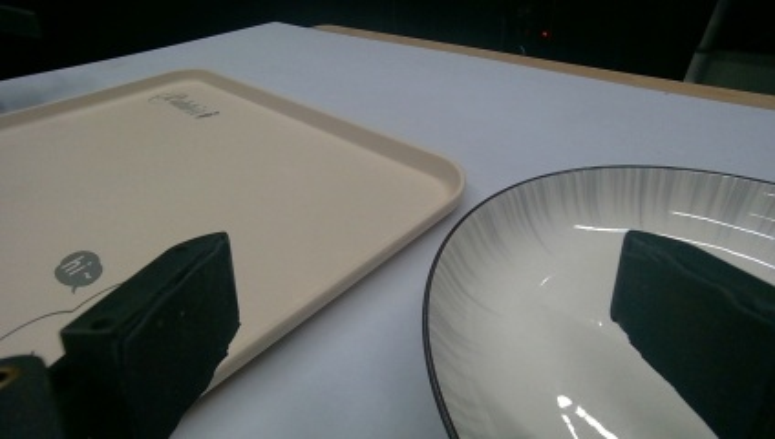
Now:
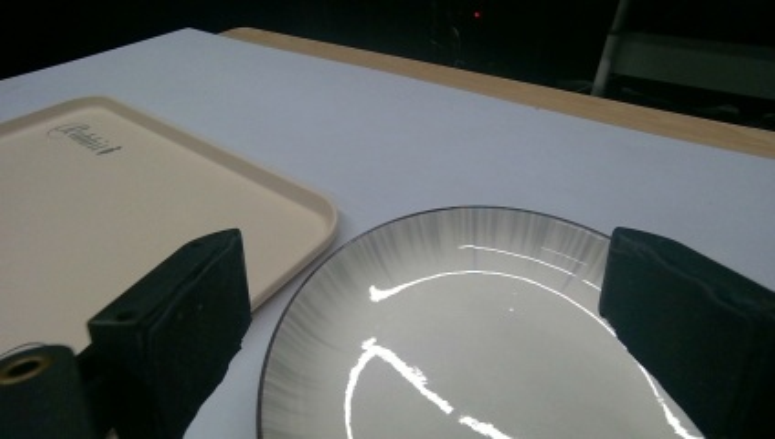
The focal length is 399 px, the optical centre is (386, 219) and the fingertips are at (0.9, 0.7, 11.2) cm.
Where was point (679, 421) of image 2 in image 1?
out of view
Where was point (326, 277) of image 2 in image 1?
[475, 229]
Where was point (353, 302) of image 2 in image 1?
[502, 263]
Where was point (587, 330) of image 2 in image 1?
out of view
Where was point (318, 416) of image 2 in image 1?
[482, 384]
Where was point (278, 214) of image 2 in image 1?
[389, 176]
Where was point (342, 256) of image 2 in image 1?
[492, 209]
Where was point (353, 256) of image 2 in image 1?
[502, 211]
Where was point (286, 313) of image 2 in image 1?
[438, 259]
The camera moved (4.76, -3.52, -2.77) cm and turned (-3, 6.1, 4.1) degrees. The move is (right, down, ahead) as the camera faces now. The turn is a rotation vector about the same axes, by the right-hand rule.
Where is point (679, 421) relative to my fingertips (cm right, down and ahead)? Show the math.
In image 1: out of view, so can't triangulate
Depth by eye: about 15.9 cm
Right of the camera: about 11.8 cm
Down from the camera: about 8.2 cm
From the fingertips = (right, down, depth) - fingertips = (11.8, 8.2, 15.9) - (0.9, 0.7, 11.2) = (10.9, 7.5, 4.7) cm
Between the fingers? no
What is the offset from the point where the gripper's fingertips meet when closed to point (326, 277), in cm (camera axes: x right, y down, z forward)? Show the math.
In image 1: (475, 229)
Lens distortion: small
Without the rotation = (475, 229) rotated by (3, -6.1, -4.1) degrees = (431, 203)
Shift in x = 431 - 326 = 105 px
Pixels from centre = 431 - 386 = 45 px
Depth = (focal length * move right - pixels from centre * move ahead) / shift = (399 * 4.76 - 45 * (-2.77)) / 105 = (1899.24 - (-124.65)) / 105 = 2023.89 / 105 = 19.3 cm
Right of the camera = (x - centre x) * depth / focal length = (326 - 386) * 19.3 / 399 = -2.9 cm
Down from the camera = (y - centre y) * depth / focal length = (277 - 219) * 19.3 / 399 = 2.8 cm
From the fingertips = (right, down, depth) - fingertips = (-2.9, 2.8, 19.3) - (0.9, 0.7, 11.2) = (-3.8, 2.1, 8.1) cm
Between the fingers? no
